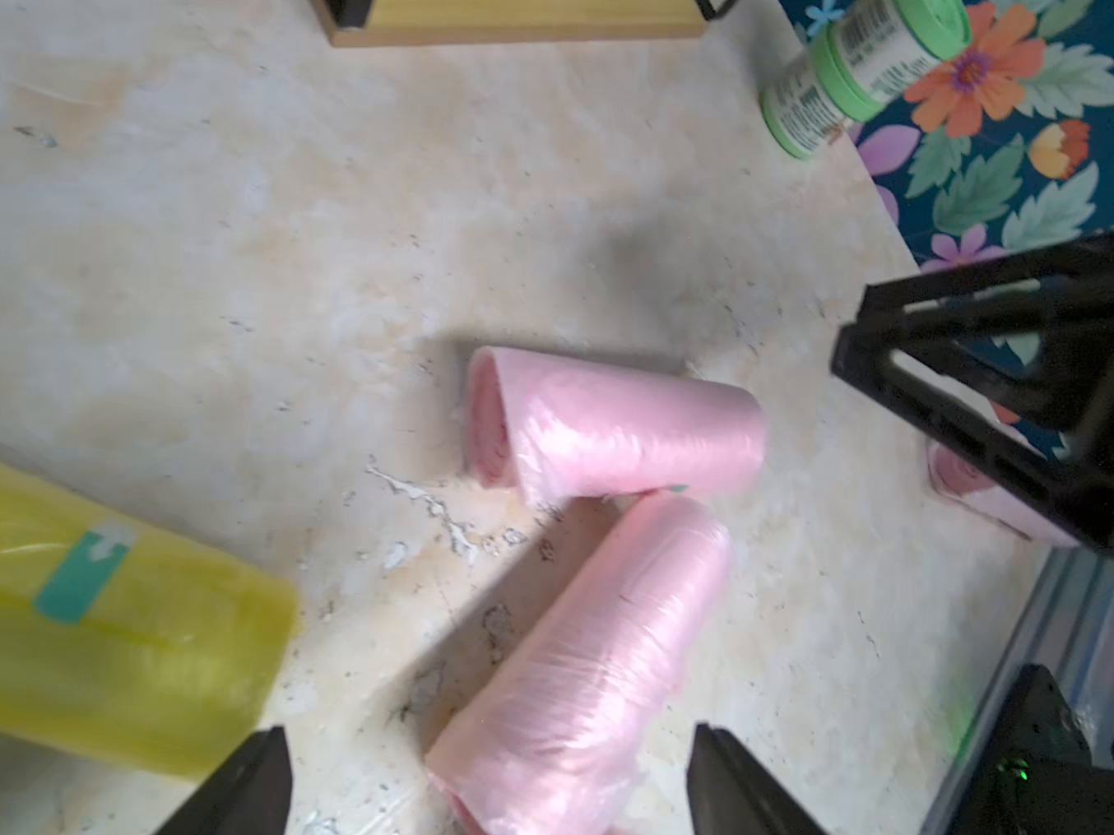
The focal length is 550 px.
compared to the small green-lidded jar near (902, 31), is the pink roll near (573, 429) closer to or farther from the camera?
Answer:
closer
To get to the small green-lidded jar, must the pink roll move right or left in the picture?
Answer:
right
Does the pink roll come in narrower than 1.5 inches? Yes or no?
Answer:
no
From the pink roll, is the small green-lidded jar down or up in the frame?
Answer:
up
